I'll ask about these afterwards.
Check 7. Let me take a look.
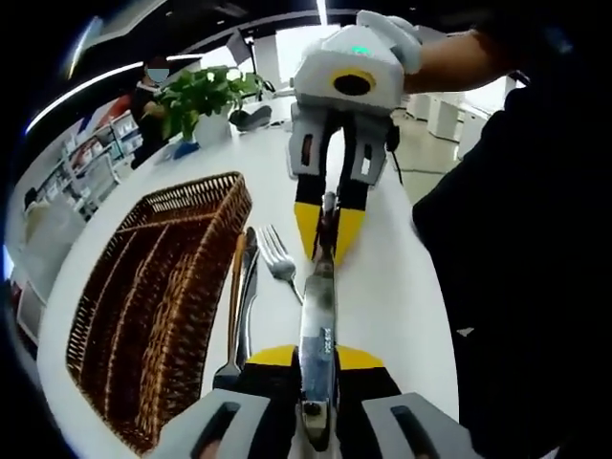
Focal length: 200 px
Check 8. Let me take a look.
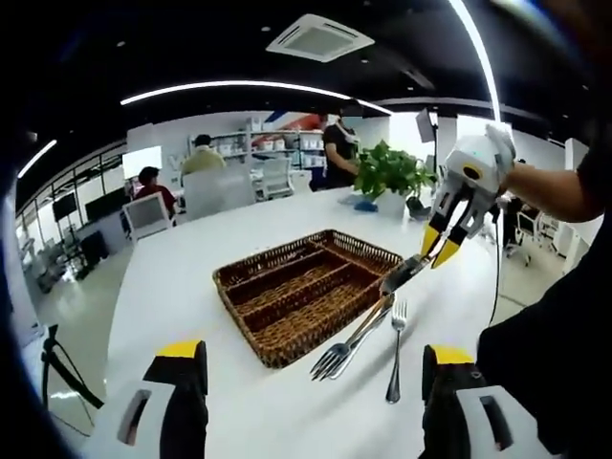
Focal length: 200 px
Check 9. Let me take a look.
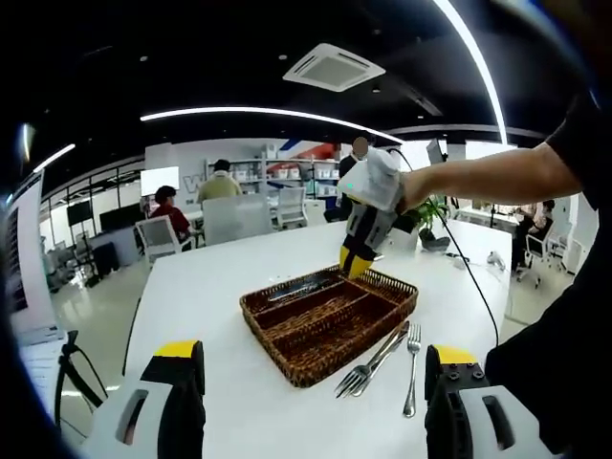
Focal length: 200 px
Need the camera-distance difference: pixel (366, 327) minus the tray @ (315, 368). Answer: 12.4 centimeters
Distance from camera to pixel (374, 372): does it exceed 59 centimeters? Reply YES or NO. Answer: NO
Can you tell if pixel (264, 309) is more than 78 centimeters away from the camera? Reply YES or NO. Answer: NO
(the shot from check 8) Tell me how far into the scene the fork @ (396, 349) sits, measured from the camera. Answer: 27.1 centimeters
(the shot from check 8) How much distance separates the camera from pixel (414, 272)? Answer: 23.0 centimeters
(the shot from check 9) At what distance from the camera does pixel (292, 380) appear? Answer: 25.7 centimeters
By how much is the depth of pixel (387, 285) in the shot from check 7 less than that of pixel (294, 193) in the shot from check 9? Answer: 261.3 centimeters
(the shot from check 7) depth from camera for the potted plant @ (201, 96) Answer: 40.3 centimeters
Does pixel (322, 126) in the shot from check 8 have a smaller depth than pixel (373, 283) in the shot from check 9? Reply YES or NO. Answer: NO
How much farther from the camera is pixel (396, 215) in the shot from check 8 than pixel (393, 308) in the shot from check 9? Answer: 45.2 centimeters
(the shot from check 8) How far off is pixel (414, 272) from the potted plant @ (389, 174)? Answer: 61.4 centimeters
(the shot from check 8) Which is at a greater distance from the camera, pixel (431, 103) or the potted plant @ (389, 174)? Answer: pixel (431, 103)
